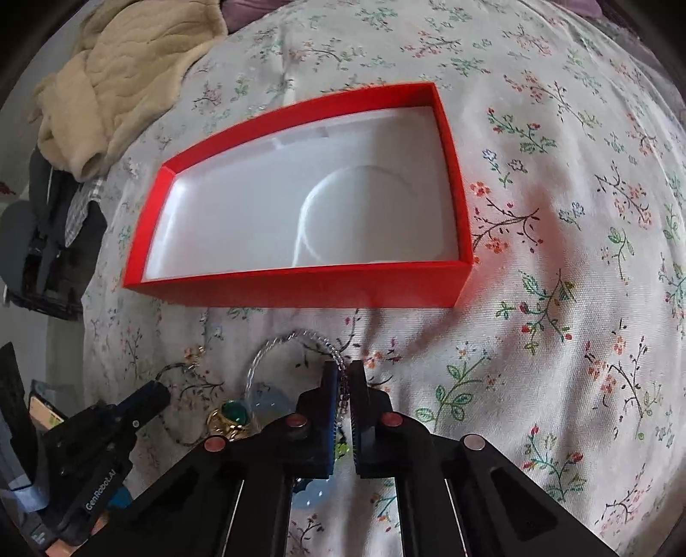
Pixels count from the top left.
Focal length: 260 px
> Point [274, 375] to point [181, 305], how far, in centimeters? Just the number.
9.7
> Report the depth value at point [360, 499]. In centimeters, please. Just the number.
10.8
> Give me the direct distance from point [221, 200] to point [349, 527]. In centimeters, please. Just the number.
19.6
> Would point [181, 305] be farther from the viewpoint than point [225, 113]?
No
